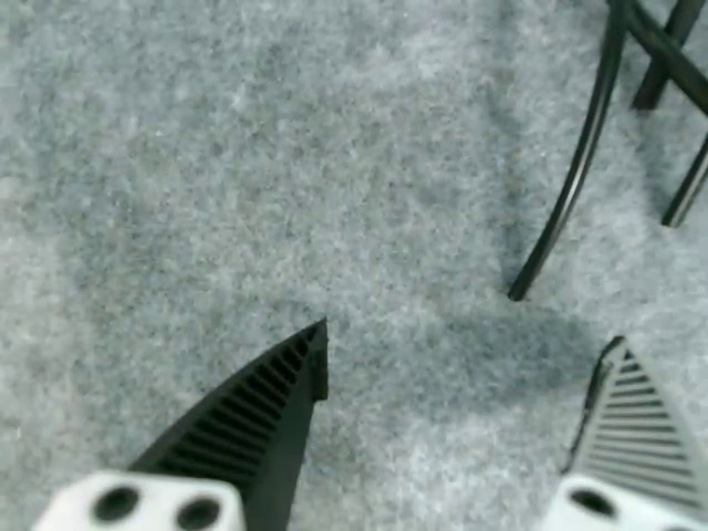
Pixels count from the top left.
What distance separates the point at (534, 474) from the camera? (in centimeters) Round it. 12
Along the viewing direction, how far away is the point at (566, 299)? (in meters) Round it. 0.12
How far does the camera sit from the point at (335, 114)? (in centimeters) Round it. 13
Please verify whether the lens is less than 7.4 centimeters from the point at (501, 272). no
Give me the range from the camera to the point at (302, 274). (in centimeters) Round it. 13
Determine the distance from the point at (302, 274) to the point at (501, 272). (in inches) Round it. 2
